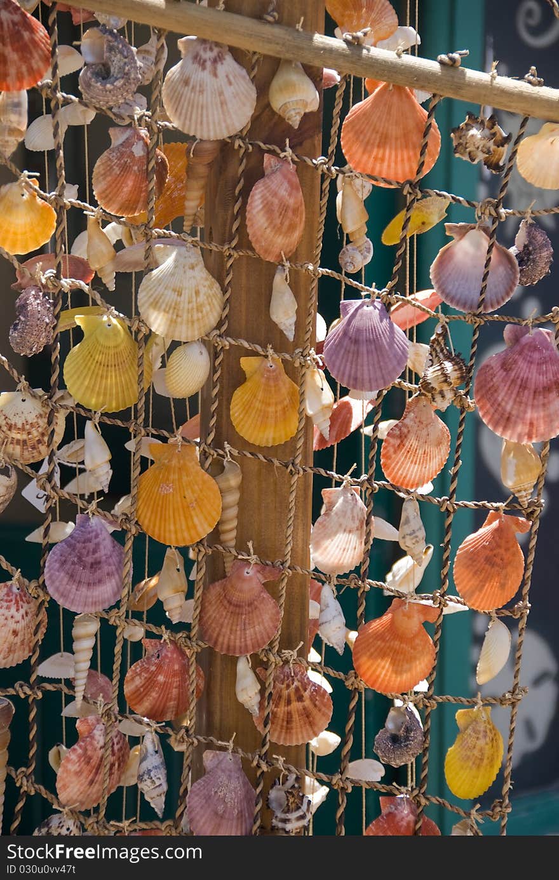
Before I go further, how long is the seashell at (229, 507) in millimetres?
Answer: 57 mm.
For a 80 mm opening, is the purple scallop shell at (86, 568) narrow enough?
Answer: Yes.
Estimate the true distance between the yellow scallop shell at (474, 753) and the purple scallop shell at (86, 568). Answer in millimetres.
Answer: 222 mm.
